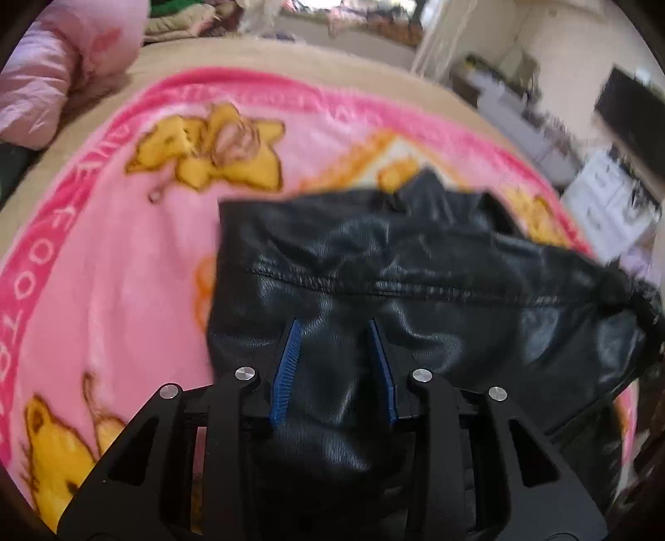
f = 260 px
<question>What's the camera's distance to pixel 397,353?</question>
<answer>0.091 metres</answer>
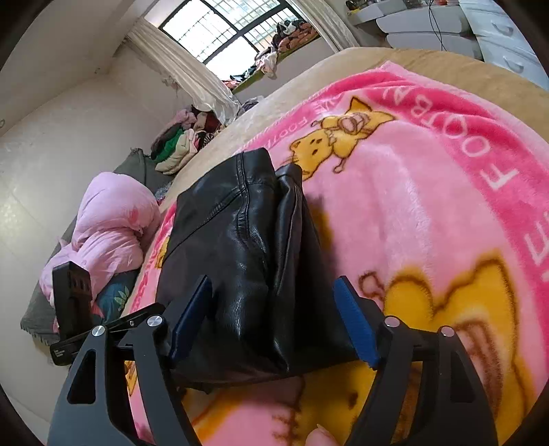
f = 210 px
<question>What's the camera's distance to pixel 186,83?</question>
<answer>2.028 metres</answer>
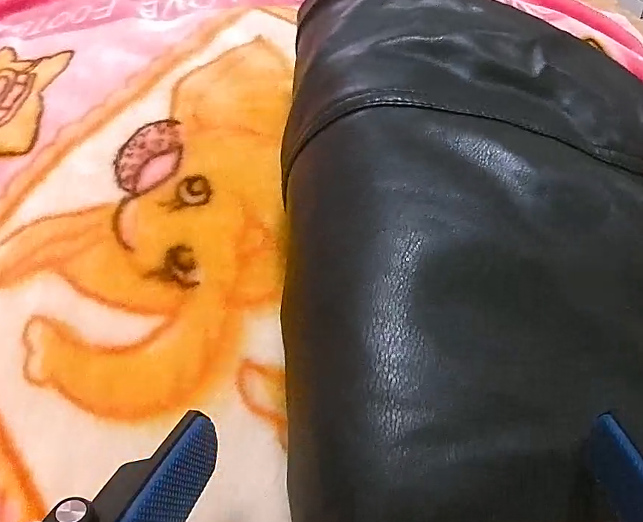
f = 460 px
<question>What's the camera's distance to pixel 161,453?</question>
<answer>0.092 metres</answer>
